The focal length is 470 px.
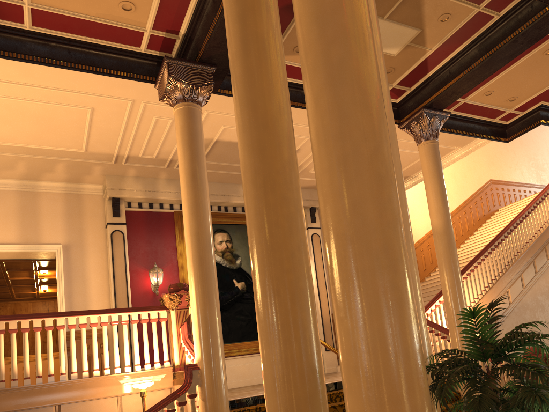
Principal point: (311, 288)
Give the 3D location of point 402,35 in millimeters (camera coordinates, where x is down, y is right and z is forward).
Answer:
(-3535, 1220, 6492)

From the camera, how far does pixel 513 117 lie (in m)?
9.46

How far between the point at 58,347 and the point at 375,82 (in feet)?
47.8

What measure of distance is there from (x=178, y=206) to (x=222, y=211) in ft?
3.48

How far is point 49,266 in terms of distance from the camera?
34.7 ft

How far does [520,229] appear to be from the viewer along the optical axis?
11.1m

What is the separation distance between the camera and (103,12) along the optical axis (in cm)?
538

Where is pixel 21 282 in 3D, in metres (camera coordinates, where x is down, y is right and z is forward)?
(-0.17, -7.22, 11.63)

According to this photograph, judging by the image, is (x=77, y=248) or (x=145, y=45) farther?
(x=77, y=248)

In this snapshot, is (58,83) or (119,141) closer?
(58,83)

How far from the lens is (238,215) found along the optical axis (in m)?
11.4

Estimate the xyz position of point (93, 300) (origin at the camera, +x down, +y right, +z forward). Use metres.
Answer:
(0.23, -4.56, 9.78)

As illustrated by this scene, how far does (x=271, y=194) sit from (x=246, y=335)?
8.61m

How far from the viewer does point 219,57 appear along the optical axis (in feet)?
19.6

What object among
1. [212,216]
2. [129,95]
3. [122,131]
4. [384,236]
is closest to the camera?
[384,236]

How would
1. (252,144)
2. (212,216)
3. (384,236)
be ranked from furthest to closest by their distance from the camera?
1. (212,216)
2. (252,144)
3. (384,236)

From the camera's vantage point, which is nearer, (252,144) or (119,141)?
(252,144)

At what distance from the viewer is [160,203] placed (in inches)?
418

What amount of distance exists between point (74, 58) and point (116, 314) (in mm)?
3290

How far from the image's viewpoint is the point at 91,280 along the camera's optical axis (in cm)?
983

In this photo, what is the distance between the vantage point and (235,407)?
6666 millimetres

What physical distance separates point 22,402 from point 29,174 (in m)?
5.59

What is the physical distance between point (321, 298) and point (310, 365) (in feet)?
31.4
